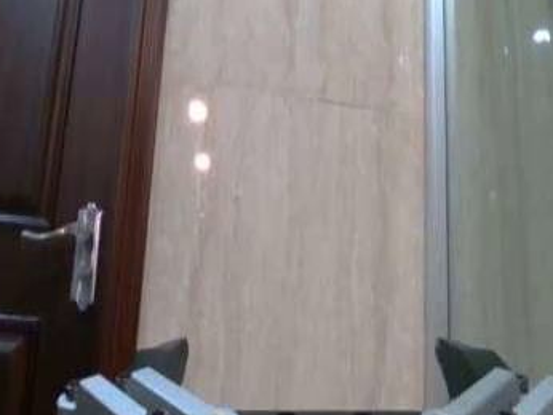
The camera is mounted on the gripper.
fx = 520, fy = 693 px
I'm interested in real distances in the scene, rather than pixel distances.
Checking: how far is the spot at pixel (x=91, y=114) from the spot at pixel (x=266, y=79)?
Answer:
34.6 centimeters
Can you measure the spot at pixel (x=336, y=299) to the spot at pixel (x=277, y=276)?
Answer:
10.8 centimeters
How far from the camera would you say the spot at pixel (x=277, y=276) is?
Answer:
90.6 centimeters
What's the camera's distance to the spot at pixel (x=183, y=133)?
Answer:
93.1 centimeters
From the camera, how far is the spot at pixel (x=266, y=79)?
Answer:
96.7 centimeters
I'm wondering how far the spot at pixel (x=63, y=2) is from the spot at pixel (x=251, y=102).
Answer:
42.8 centimeters
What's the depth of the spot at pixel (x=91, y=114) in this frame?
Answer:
101.3 centimeters
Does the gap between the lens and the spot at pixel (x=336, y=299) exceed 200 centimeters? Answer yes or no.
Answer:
no
